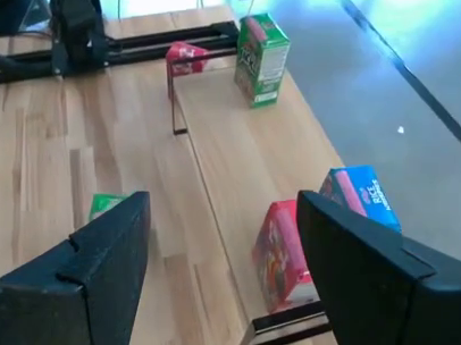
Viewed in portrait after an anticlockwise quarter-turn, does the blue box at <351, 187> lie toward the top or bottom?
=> Top
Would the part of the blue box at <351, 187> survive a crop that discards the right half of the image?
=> No
